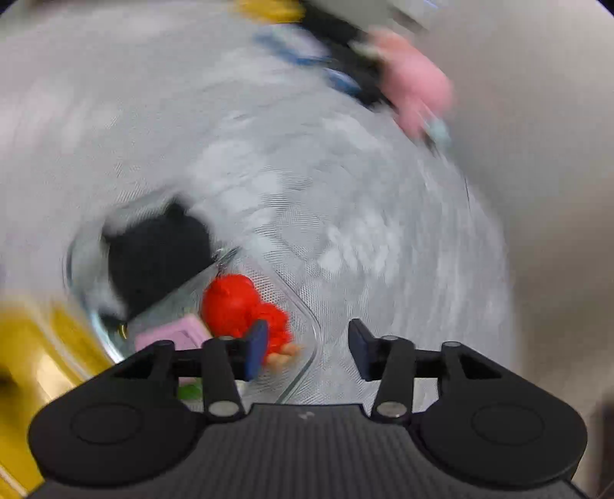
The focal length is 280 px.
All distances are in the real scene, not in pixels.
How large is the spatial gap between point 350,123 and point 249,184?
1.185 ft

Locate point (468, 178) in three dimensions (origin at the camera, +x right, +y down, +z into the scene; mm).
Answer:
(715, -359, 1079)

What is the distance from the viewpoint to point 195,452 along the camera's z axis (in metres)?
0.04

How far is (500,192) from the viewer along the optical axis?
3.458 feet

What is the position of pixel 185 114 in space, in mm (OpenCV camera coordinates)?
(-155, -188, 313)

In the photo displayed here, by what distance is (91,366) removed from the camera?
0.507ft

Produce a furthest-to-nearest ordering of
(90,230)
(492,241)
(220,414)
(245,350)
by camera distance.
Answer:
(492,241), (90,230), (245,350), (220,414)

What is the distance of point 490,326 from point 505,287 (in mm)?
324

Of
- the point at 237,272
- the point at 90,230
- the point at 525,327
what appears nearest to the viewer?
the point at 90,230

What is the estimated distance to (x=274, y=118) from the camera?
1.366 feet

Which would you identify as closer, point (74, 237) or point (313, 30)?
point (74, 237)

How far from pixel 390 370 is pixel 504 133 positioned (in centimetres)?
128.6

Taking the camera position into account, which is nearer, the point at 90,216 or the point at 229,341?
the point at 229,341

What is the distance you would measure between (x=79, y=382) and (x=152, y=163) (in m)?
0.22

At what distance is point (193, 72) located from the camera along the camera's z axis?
35.5cm

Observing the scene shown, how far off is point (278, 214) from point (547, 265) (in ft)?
4.83

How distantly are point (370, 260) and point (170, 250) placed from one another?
11.36 inches

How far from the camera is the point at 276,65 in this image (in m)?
0.51

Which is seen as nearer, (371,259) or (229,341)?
(229,341)

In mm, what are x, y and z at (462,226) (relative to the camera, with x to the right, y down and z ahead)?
(450, -96, 729)

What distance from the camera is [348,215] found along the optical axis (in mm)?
416

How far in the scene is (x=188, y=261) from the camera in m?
0.19

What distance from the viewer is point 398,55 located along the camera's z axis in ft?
2.44
